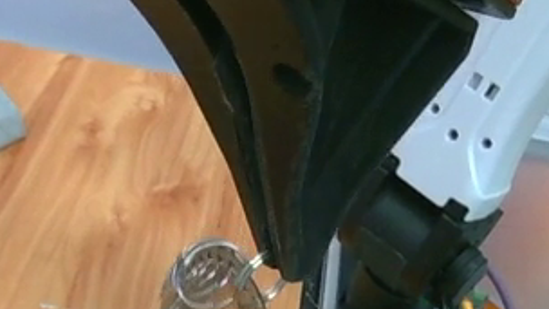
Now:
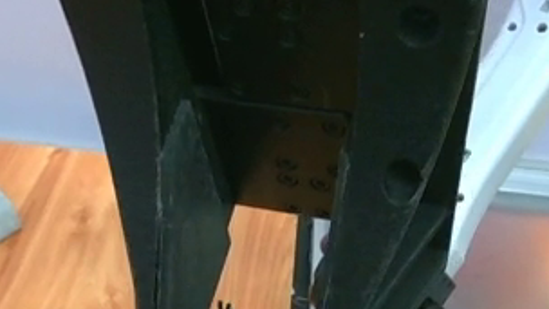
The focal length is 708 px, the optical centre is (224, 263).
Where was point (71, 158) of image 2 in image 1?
[83, 66]
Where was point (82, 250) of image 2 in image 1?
[89, 164]
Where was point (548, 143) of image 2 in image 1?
out of view
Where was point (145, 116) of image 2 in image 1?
moved
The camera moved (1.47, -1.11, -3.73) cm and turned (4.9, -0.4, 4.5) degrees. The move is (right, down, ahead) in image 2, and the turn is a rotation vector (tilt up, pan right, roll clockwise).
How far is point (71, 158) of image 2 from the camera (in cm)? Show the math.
Match in image 1: (83, 66)
Lens distortion: small
Without the rotation = (83, 66) rotated by (-4.9, 0.4, -4.5) degrees = (78, 141)
Parallax in y = 141 - 158 = -17 px
Pixels from centre = 141 - 263 = -122 px
Depth = (focal length · move down - pixels from centre · move ahead) / parallax = (708 · (-1.11) - (-122) · (-3.73)) / (-17) = (-785.88 - 455.06) / (-17) = -1240.94 / (-17) = 73.0 cm
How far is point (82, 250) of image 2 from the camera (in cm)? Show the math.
Match in image 1: (89, 164)
Lens distortion: small
Without the rotation = (89, 164) rotated by (-4.9, 0.4, -4.5) degrees = (90, 236)
Parallax in y = 236 - 250 = -14 px
Pixels from centre = 236 - 263 = -27 px
Depth = (focal length · move down - pixels from centre · move ahead) / parallax = (708 · (-1.11) - (-27) · (-3.73)) / (-14) = (-785.88 - 100.71) / (-14) = -886.59 / (-14) = 63.3 cm
